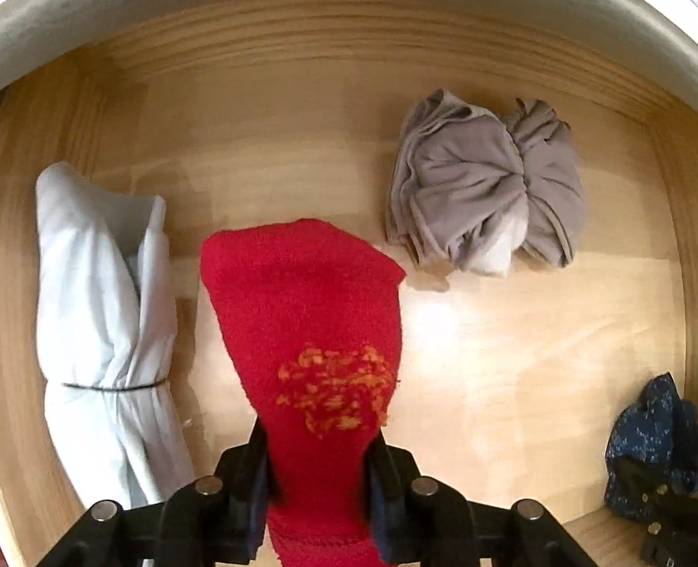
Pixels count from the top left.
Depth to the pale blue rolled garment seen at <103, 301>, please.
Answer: 90 millimeters or so.
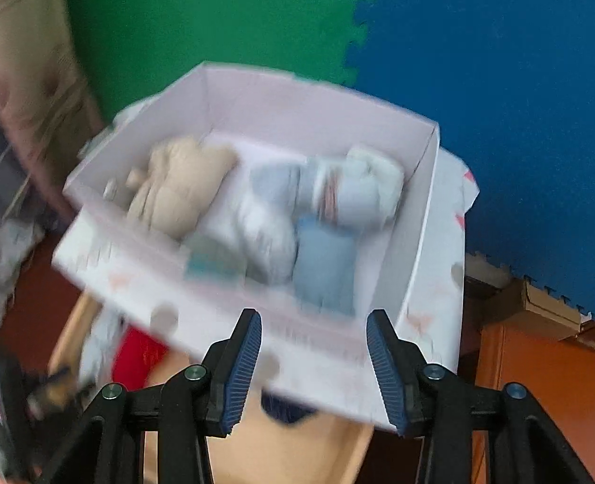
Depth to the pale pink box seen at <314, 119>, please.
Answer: 302 millimeters or so.
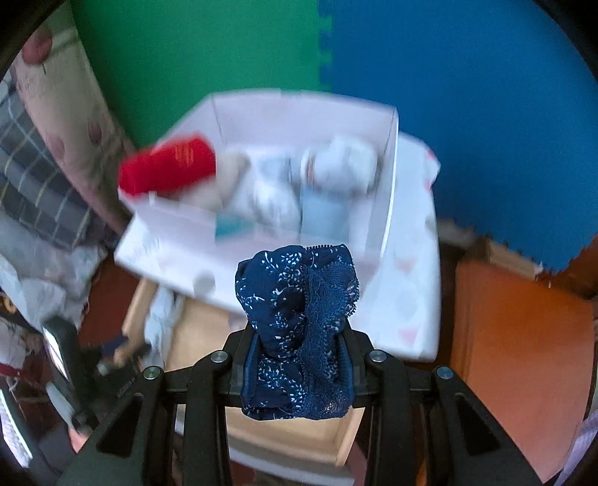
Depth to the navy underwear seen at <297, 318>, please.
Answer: 83 millimeters or so.
